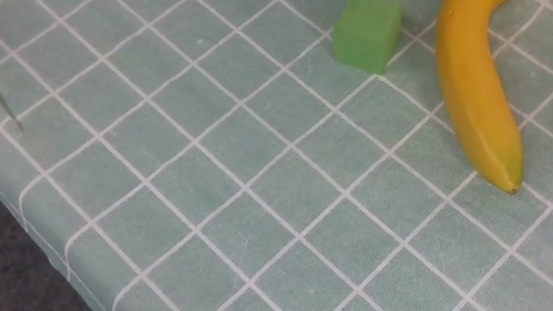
Estimate the depth separation of point (267, 87) relative to point (353, 249). Give it in inches. Format: JSON Answer: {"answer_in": 2.5}
Check whether the distance from the camera to point (331, 95) exceeds 40 in. Format: JSON Answer: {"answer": false}
What distance is point (482, 56) from the camera at (inches)? Format: JSON Answer: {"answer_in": 17.3}
Guess how far point (228, 256) is from the lens. Give it in inches. Format: JSON Answer: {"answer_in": 16.6}
